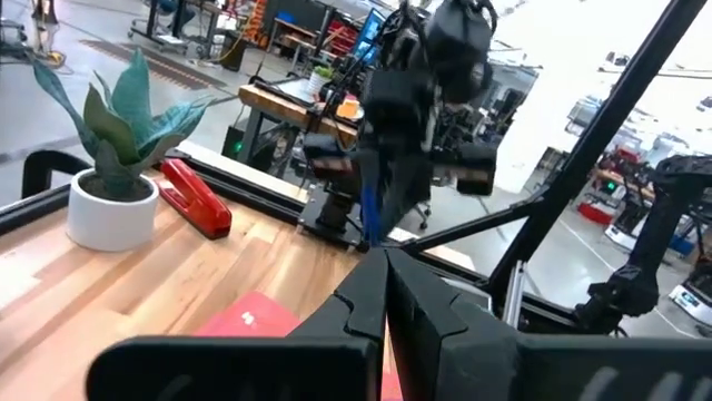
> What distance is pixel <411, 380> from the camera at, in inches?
3.0 in
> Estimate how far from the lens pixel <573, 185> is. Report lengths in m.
0.639 m
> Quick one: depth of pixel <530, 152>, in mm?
4679 mm
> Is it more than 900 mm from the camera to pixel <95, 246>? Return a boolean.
false
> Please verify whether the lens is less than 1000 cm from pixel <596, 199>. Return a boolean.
true
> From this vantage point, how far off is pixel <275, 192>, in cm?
77.1 cm
